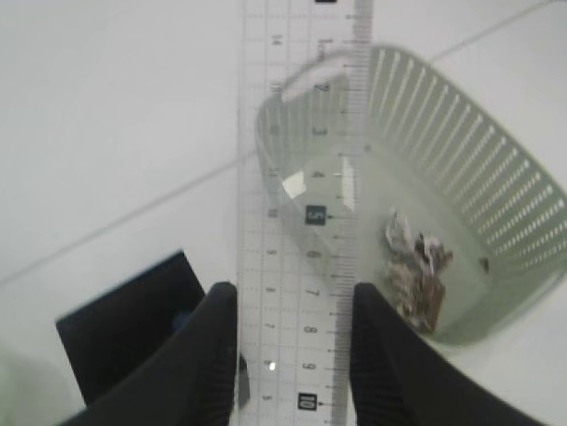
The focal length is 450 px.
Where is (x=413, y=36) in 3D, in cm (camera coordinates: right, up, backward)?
(14.2, 19.2, -49.1)

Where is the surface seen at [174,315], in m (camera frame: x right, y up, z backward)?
(-0.058, -0.054, -0.244)

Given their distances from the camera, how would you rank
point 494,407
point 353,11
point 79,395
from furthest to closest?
point 79,395 > point 353,11 > point 494,407

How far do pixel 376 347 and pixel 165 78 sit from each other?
412 millimetres

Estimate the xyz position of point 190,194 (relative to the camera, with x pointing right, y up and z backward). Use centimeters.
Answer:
(-8.0, 1.6, -39.0)

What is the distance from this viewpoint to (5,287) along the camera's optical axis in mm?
349

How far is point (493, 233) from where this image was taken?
1.196ft

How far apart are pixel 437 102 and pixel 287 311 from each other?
0.293 meters

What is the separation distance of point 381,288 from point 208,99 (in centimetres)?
23.9

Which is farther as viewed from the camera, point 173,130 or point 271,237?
point 173,130

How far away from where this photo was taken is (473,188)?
0.367 meters

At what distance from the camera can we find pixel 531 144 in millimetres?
432

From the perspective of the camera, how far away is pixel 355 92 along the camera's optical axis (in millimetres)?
100

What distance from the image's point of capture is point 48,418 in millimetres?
309

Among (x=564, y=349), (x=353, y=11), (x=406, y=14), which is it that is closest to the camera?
(x=353, y=11)

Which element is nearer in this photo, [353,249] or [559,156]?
[353,249]

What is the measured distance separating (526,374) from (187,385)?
1.092 ft

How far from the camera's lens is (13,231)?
1.210 feet

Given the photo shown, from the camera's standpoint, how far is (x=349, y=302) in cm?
11.0

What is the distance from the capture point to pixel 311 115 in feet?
0.334

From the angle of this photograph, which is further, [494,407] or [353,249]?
[353,249]

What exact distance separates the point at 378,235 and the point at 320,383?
0.889 feet

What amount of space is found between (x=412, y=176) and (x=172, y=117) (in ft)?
0.747
